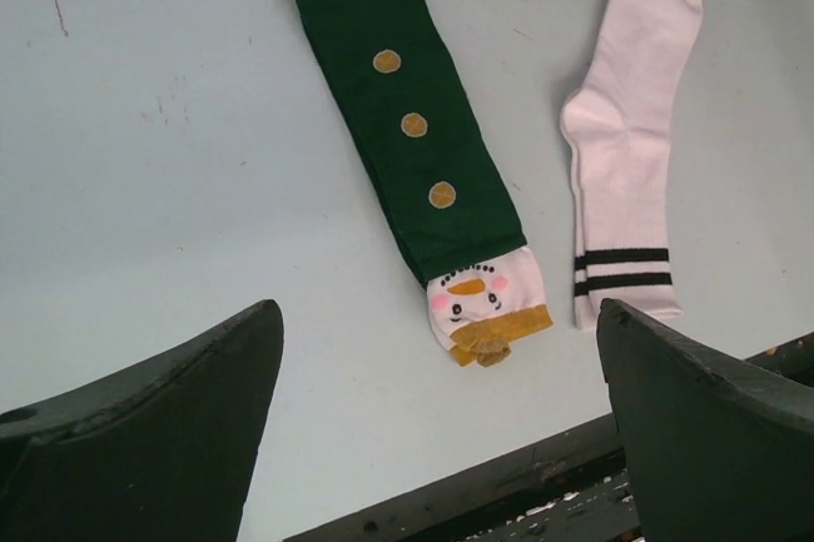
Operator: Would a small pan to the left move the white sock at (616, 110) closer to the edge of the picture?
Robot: Yes
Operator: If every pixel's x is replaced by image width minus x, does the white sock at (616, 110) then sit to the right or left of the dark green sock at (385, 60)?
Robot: Left
